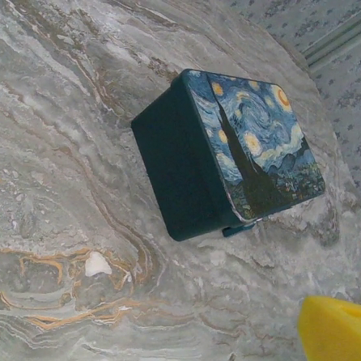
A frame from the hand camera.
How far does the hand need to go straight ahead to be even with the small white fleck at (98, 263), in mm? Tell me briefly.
Something like 118 millimetres.
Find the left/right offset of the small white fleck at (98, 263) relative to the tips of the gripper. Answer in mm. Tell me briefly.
Estimate: 31 millimetres left.
